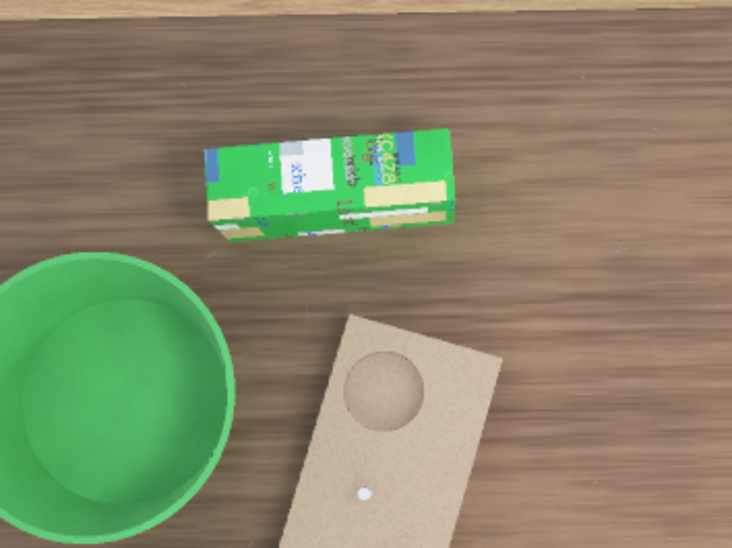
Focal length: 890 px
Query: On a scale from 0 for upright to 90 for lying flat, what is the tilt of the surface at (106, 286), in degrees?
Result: 13
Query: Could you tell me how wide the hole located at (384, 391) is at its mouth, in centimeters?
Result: 4
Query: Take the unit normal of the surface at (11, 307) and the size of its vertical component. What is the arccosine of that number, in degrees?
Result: 77
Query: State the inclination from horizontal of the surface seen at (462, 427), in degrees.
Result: 0
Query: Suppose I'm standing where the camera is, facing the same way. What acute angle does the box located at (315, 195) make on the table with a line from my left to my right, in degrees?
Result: 4
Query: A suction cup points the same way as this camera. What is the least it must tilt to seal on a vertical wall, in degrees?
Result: 78
